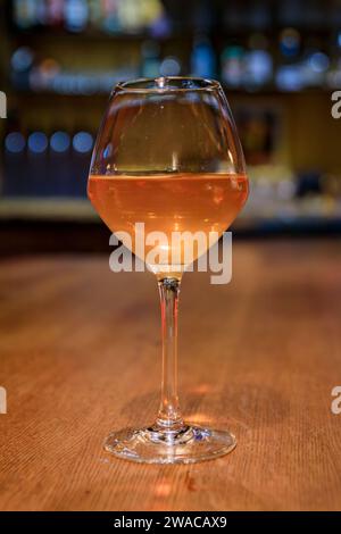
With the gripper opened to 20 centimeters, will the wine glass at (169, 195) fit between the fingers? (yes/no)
Yes.
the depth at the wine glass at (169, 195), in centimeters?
66.5 centimeters.
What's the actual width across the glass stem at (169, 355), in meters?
0.008 meters.
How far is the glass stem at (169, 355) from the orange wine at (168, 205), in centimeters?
8.9 centimeters.
